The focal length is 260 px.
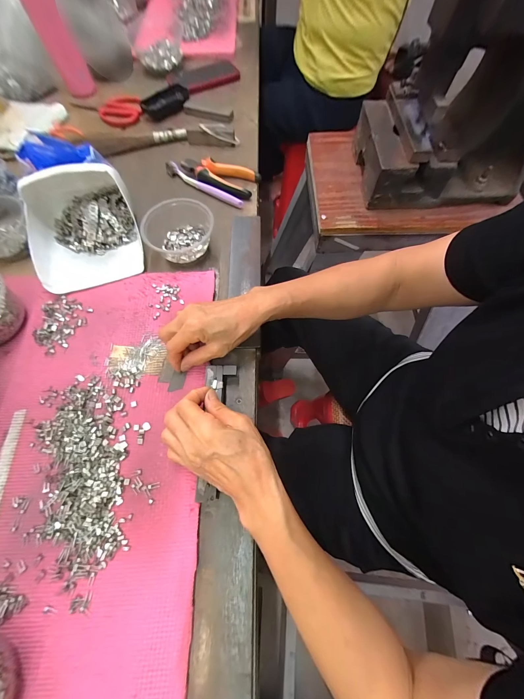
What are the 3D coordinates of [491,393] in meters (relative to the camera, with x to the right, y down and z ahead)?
(0.178, 0.034, 0.202)

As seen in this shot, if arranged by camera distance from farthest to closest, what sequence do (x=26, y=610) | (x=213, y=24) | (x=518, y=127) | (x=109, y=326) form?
(x=213, y=24) > (x=518, y=127) > (x=109, y=326) > (x=26, y=610)

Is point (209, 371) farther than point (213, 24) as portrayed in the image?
No

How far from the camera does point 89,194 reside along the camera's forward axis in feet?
1.40

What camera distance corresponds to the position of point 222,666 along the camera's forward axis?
24.7cm

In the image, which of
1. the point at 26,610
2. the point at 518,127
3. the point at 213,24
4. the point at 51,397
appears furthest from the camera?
the point at 213,24

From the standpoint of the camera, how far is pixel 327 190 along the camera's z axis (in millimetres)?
537

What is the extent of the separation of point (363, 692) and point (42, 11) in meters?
1.10

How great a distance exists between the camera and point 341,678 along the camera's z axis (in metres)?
0.20

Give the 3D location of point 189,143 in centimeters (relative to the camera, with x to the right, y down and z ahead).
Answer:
(-15.0, -42.9, 54.6)

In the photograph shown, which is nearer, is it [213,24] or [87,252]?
[87,252]

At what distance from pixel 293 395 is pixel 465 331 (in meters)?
0.79

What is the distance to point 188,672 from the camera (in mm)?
243

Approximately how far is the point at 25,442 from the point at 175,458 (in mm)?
197

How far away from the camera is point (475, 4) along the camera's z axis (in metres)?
0.31

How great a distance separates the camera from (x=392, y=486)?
1.068 feet

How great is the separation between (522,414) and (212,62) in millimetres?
985

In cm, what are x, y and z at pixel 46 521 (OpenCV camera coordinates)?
(-23.3, 18.5, 28.3)

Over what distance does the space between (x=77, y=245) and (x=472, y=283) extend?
54.5 cm

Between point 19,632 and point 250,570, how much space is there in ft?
0.73

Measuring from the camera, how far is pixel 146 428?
31.8 centimetres

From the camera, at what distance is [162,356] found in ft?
1.17
